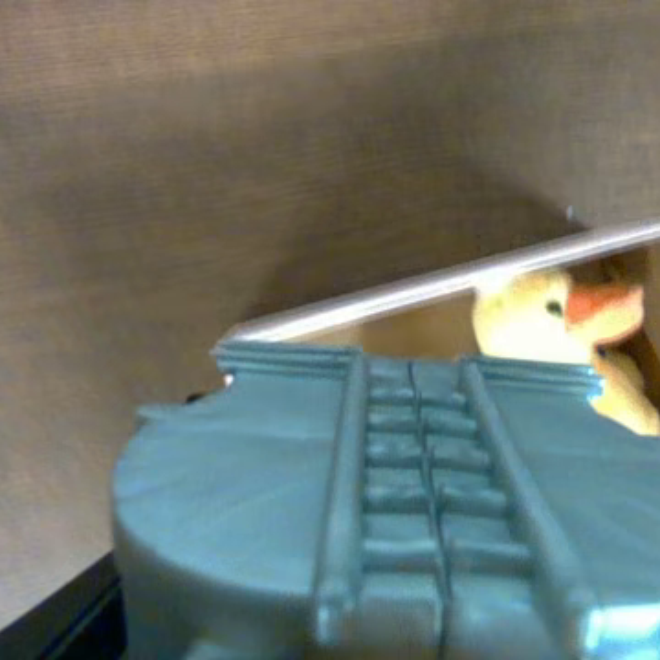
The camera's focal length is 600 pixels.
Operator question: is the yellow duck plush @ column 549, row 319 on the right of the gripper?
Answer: yes
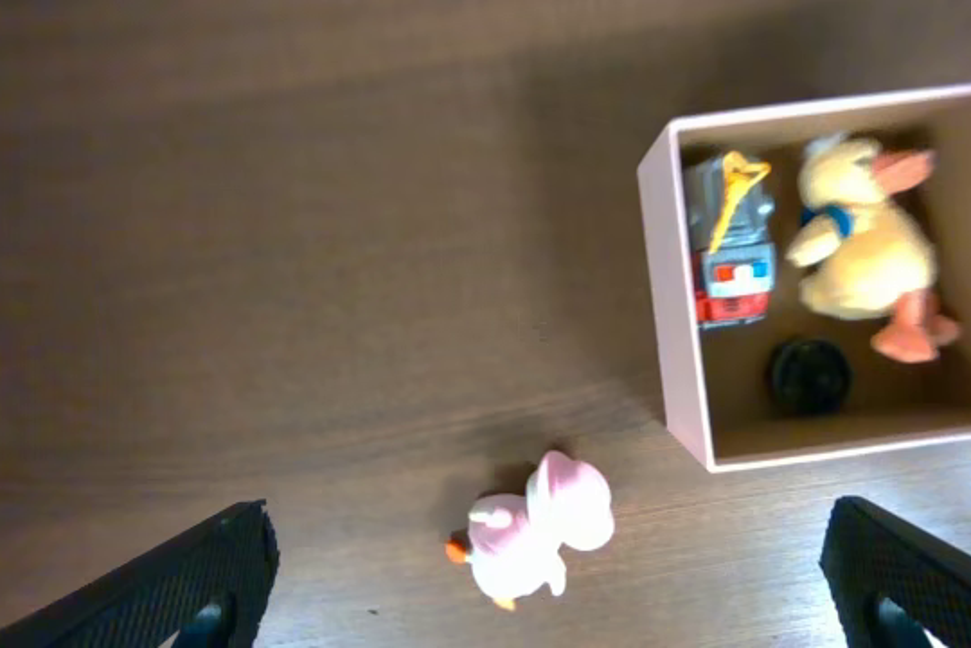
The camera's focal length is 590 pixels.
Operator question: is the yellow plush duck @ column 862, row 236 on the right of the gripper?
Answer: yes
